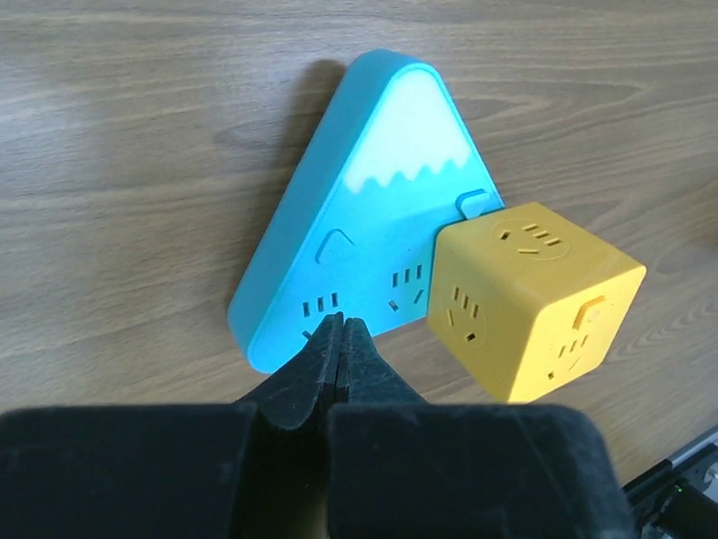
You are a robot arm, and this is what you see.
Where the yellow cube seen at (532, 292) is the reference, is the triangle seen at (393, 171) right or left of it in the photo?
Left
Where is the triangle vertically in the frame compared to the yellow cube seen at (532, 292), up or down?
Up
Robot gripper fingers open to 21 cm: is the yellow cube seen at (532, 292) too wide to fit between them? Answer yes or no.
No
